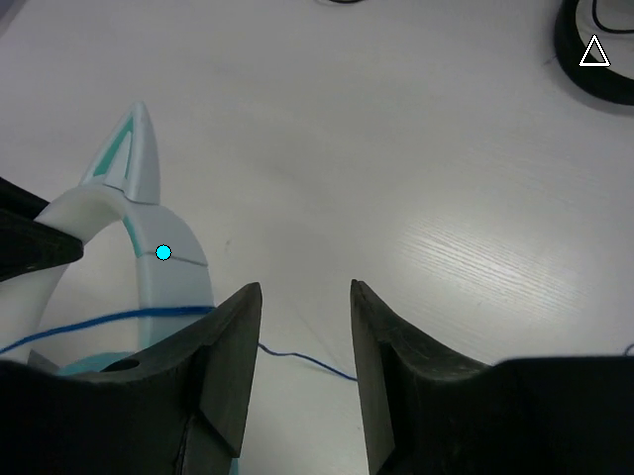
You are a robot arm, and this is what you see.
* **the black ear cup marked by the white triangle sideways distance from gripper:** 11.4 inches to the right.
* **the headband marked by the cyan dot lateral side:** Left.
